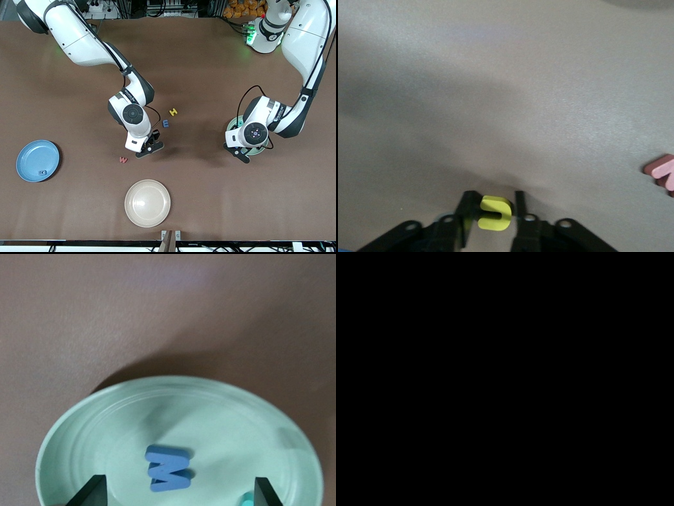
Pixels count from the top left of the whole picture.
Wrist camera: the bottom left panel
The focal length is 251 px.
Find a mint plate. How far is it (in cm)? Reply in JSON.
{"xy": [112, 424], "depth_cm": 17.5}
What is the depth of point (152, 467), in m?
0.18
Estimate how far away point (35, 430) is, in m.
0.19
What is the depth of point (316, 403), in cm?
16.9
